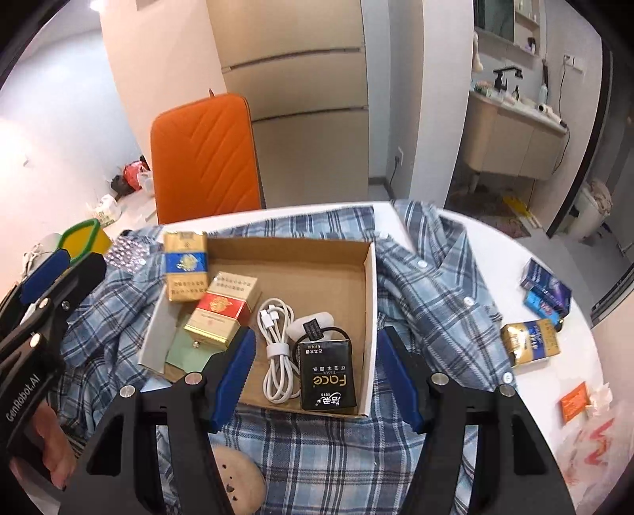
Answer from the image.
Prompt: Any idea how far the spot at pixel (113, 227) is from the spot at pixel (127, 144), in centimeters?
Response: 127.3 cm

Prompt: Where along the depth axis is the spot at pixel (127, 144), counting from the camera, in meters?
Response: 2.090 m

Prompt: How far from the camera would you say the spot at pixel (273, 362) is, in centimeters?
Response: 22.1 cm

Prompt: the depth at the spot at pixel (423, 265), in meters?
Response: 0.279 m

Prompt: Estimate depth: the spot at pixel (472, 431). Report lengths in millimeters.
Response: 149 mm

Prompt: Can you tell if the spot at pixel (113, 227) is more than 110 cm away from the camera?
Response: Yes

